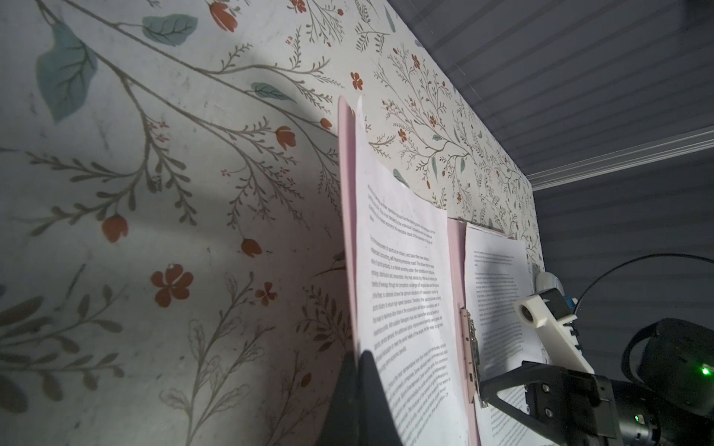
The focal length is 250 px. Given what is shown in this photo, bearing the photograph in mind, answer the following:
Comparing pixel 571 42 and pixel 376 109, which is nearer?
pixel 376 109

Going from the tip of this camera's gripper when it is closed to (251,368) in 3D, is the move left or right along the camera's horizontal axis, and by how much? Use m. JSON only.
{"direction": "left", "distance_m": 0.055}

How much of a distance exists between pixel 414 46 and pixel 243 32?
0.258 metres

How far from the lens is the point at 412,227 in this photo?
23.2cm

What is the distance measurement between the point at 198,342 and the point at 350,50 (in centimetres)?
24.9

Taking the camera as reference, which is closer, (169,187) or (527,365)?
(169,187)

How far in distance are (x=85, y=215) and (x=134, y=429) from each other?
0.082m

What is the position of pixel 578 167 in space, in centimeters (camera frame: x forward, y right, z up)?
(70.8, 62.6, 14.9)

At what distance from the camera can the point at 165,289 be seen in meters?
0.113

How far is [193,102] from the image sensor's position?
0.135 m

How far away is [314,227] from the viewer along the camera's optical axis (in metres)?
0.175

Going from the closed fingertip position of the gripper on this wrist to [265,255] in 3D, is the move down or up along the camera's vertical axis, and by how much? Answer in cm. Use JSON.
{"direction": "up", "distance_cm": 3.3}

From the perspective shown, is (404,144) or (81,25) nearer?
(81,25)

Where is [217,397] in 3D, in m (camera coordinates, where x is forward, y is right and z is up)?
(0.120, -0.067, -0.078)

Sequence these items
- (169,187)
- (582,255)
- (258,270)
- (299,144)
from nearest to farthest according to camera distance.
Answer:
(169,187) → (258,270) → (299,144) → (582,255)

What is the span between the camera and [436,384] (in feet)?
0.705

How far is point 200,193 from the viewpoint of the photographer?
0.130 metres

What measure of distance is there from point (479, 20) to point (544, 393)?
1.516ft

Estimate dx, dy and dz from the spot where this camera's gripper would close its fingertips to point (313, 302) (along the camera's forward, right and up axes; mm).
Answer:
(70, -28, 2)

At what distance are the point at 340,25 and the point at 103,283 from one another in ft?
0.825

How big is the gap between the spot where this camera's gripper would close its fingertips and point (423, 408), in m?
0.137

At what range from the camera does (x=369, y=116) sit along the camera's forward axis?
0.798ft

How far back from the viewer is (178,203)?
0.400 feet

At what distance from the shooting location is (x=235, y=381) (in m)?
0.126

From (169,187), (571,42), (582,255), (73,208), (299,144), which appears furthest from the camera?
(582,255)

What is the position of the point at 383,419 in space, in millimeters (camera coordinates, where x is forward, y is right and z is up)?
(64, 7, -47)

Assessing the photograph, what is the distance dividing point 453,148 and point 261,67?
29.7 cm
